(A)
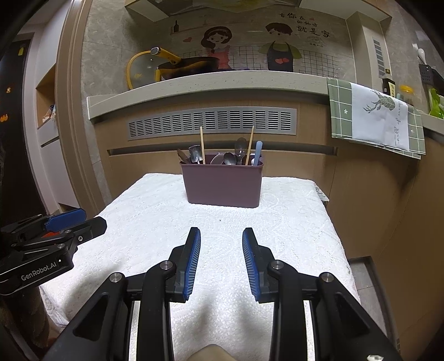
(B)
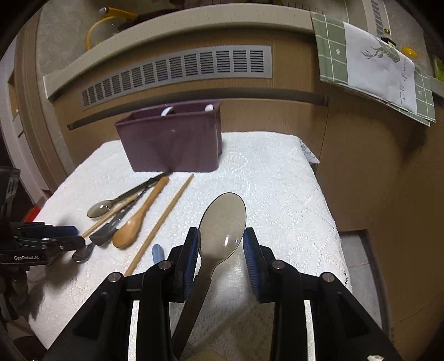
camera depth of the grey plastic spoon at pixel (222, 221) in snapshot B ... 132 millimetres
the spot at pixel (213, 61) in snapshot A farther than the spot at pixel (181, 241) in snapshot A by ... 316 millimetres
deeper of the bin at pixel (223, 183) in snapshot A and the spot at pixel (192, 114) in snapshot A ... the spot at pixel (192, 114) in snapshot A
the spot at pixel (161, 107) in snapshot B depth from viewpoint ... 290 millimetres
